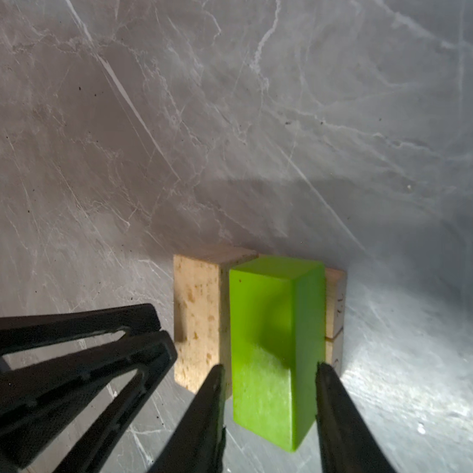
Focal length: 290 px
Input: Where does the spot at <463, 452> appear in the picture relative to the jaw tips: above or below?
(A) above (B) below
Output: (B)
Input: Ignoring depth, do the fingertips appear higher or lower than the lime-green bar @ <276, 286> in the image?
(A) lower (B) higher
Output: (A)
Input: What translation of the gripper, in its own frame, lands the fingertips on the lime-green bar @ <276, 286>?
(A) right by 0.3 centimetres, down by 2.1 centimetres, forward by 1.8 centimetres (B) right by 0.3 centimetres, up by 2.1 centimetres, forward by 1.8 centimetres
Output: (B)
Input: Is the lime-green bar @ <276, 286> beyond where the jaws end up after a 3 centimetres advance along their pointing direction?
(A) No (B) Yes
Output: (A)
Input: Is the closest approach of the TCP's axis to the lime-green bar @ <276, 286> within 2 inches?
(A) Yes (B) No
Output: (A)
